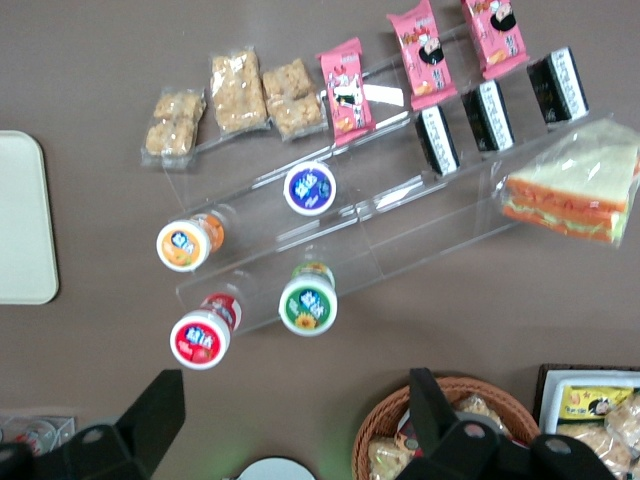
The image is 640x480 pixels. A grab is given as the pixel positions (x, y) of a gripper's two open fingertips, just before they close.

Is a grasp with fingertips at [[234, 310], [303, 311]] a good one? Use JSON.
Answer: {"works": false, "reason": "finger_hits_object"}

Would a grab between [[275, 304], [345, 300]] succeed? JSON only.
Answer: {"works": true}

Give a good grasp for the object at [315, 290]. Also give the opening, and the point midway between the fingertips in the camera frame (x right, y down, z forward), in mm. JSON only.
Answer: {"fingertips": [[273, 290], [346, 304]], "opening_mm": 76, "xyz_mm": [-15, 58, 393]}

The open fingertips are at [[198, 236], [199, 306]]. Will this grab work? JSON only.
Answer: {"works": false, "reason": "finger_hits_object"}

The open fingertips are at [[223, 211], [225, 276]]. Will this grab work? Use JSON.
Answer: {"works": false, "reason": "slips"}

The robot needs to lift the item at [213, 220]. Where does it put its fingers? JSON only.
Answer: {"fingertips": [[175, 212], [207, 270]]}

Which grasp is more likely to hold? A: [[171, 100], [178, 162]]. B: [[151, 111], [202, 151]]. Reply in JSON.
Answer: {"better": "B", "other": "too_narrow"}

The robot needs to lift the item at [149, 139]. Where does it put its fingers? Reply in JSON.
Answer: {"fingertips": [[145, 123], [205, 135]]}

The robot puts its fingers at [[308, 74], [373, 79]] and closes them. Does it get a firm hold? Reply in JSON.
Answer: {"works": true}

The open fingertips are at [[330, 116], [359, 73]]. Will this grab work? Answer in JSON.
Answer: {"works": false, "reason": "too_narrow"}

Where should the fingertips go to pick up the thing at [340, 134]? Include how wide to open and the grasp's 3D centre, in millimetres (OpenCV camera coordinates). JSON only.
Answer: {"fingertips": [[320, 101], [369, 89]], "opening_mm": 67, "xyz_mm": [28, -194, 515]}

